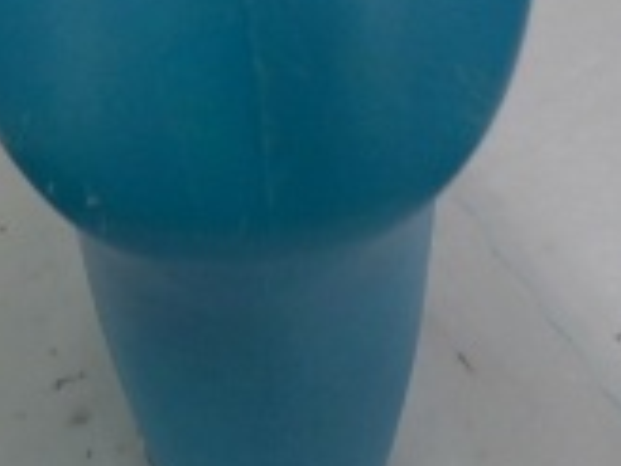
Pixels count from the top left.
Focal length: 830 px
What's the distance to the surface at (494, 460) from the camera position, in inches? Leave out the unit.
7.8
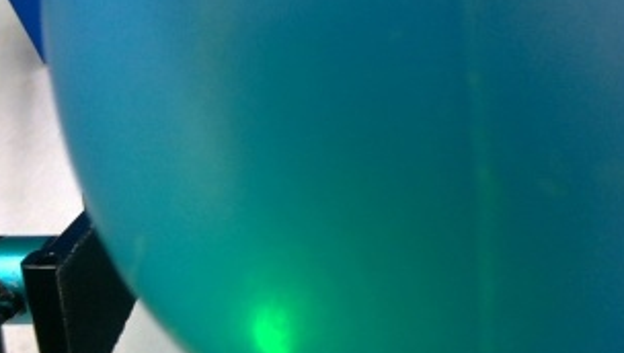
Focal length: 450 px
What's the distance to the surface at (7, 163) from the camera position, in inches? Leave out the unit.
9.5
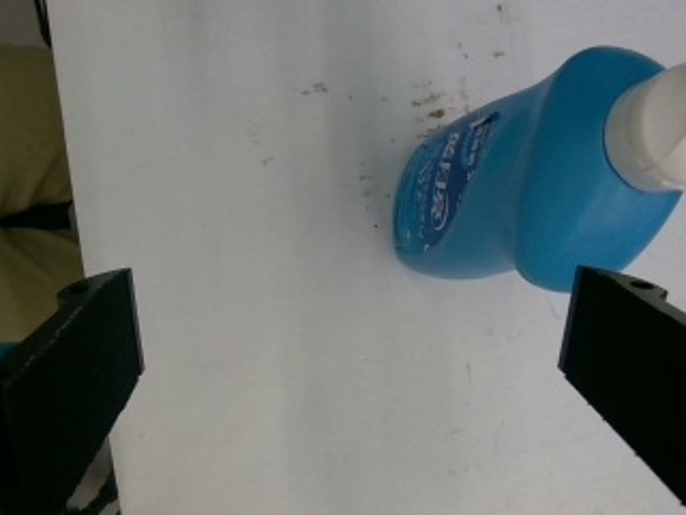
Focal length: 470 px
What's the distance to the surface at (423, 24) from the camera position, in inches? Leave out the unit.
12.4
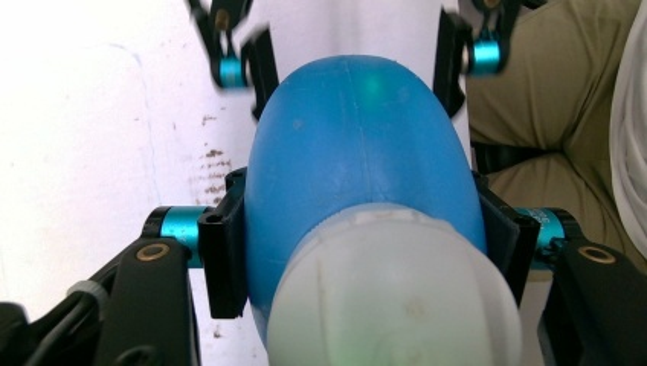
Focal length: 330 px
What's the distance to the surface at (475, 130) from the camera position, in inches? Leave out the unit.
18.1
